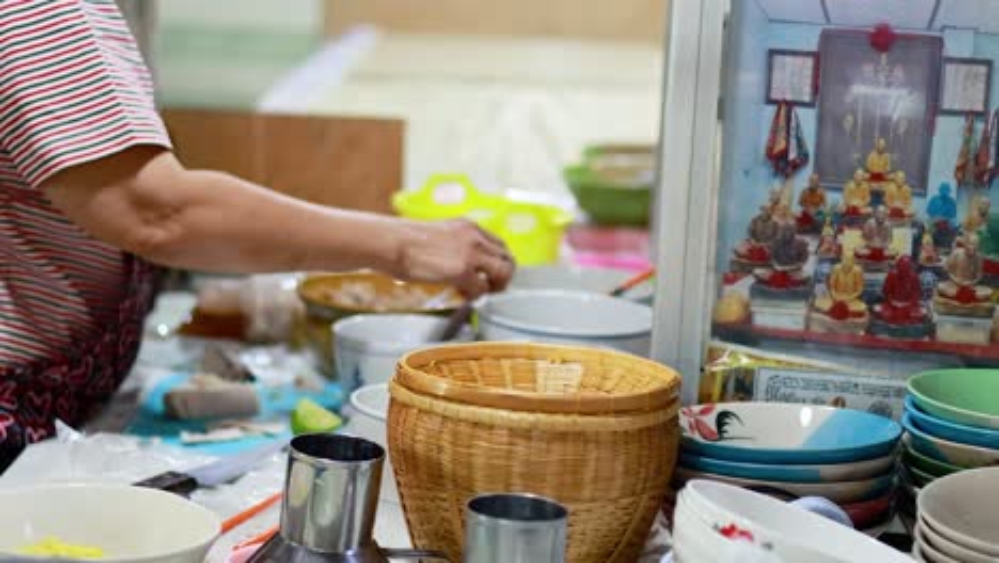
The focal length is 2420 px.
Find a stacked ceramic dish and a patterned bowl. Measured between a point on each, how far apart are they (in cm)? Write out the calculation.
Stacked ceramic dish: pixel (795, 455), depth ≈ 192.5 cm
Patterned bowl: pixel (786, 433), depth ≈ 203.5 cm
Offset in the image plane ≈ 1.2 cm
Depth offset = 203.5 - 192.5 = 11.0 cm
Straight-line distance = sqrt(offset in the image plane^2 + depth offset^2) = sqrt(1.2^2 + 11.0^2) = 11.1 cm
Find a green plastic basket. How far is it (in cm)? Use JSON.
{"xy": [492, 216], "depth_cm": 322.9}
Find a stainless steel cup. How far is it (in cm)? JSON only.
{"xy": [331, 493], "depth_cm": 176.7}
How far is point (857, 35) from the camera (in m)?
2.055
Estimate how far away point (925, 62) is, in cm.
205.5
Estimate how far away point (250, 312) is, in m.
3.002
